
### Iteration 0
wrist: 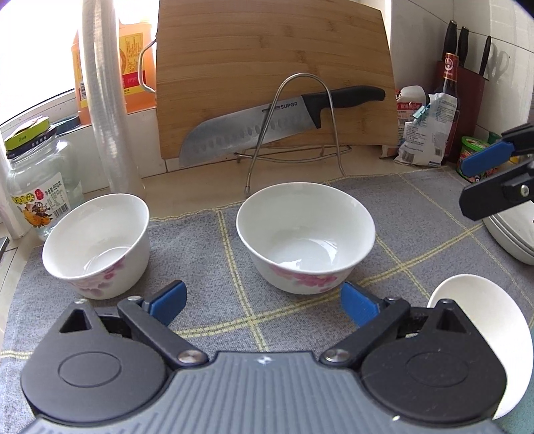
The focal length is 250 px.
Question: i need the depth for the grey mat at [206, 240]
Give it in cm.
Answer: 24.6 cm

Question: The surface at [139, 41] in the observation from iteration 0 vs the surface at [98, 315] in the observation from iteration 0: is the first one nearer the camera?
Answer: nope

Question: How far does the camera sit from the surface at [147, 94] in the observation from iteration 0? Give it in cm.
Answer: 29.9 cm


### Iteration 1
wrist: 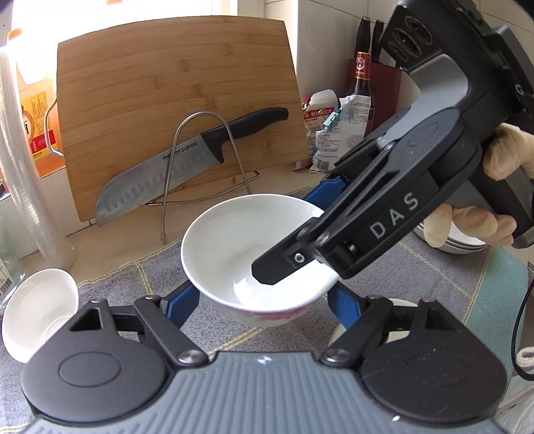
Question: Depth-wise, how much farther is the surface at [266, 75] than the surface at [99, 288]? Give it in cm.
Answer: 9.5 cm

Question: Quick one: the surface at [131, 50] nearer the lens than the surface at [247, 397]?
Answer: nope

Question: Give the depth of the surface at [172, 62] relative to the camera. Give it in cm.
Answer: 26.2 cm

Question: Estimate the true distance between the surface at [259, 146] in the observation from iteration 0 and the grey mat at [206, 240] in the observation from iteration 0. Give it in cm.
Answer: 13.4 cm


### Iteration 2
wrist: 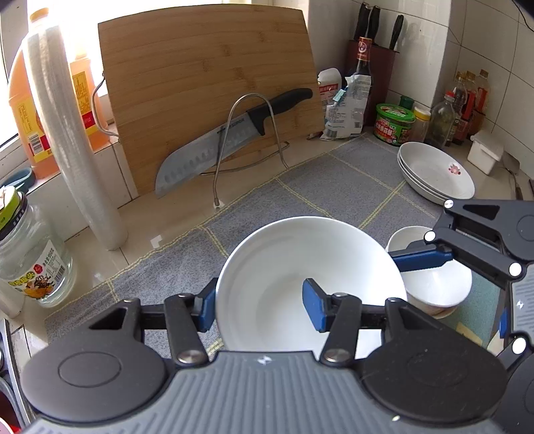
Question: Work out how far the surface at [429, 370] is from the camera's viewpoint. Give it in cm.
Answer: 4.6 cm

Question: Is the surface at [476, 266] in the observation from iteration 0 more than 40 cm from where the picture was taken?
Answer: nope


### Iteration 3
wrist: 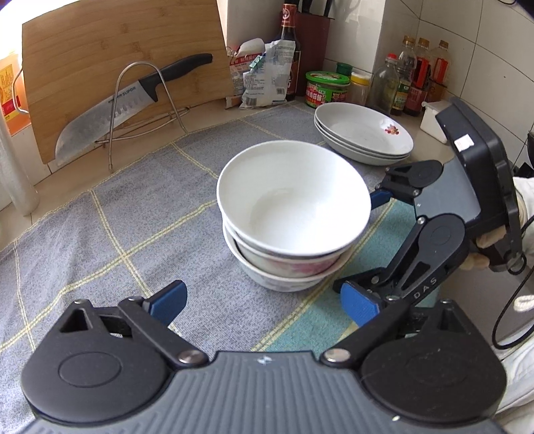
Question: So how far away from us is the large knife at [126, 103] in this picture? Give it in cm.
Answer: 30.2 cm

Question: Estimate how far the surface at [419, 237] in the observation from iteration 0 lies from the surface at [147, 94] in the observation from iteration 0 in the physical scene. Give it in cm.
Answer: 41.0 cm

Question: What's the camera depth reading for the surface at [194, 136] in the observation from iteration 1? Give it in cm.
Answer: 29.5 cm

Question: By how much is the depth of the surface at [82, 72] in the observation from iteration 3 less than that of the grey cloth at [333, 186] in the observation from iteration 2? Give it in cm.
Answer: 16.7 cm

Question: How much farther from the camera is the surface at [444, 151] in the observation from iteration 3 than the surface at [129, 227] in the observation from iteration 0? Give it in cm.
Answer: 25.6 cm

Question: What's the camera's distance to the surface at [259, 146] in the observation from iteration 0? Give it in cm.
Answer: 29.9 cm

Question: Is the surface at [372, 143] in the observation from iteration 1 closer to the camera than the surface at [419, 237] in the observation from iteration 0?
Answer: yep

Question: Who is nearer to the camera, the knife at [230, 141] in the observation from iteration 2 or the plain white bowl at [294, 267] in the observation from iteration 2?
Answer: the plain white bowl

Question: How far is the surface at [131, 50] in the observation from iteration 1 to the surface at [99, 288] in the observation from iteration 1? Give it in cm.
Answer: 29.8 cm

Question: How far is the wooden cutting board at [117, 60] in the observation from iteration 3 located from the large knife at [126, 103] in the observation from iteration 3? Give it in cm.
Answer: 7.8 cm

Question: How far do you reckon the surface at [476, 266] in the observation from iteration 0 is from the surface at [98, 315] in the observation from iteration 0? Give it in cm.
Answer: 34.0 cm

